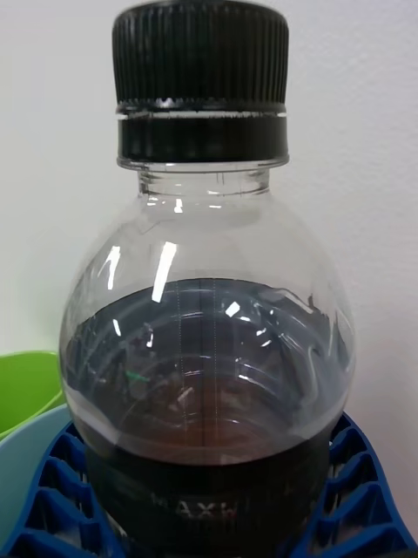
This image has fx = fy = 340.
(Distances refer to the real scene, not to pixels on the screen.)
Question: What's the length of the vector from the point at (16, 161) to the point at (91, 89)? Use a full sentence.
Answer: The straight-line distance between the point at (16, 161) and the point at (91, 89) is 13.8 centimetres.

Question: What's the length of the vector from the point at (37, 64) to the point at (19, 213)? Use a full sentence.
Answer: The straight-line distance between the point at (37, 64) and the point at (19, 213) is 15.4 centimetres.

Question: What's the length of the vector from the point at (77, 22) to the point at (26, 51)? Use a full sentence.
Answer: The straight-line distance between the point at (77, 22) and the point at (26, 51) is 6.9 centimetres.

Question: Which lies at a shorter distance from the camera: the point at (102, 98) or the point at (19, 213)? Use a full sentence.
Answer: Checking the point at (102, 98) against the point at (19, 213), the one with less depth is the point at (102, 98).

